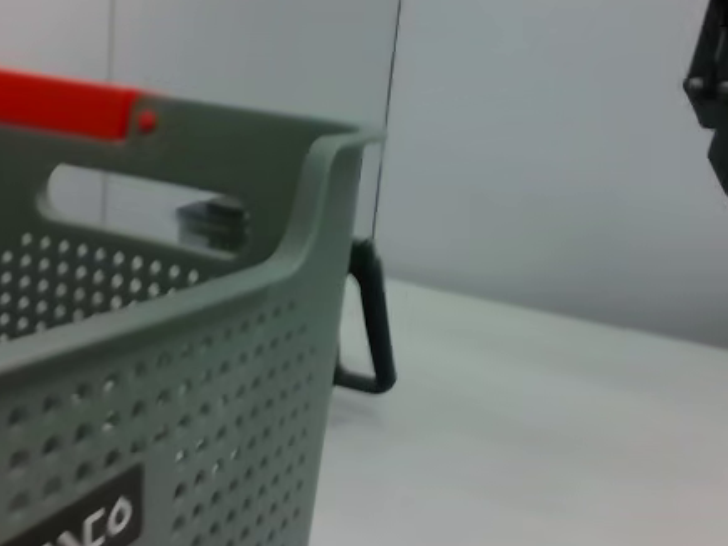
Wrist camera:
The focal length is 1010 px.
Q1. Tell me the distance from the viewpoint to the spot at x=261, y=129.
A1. The camera is 0.400 meters from the spot at x=261, y=129.

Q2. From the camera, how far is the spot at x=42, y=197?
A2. That's 0.456 meters.

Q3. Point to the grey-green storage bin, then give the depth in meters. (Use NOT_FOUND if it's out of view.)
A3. x=57, y=535, 0.230 meters

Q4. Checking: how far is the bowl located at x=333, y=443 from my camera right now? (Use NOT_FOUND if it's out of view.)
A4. NOT_FOUND

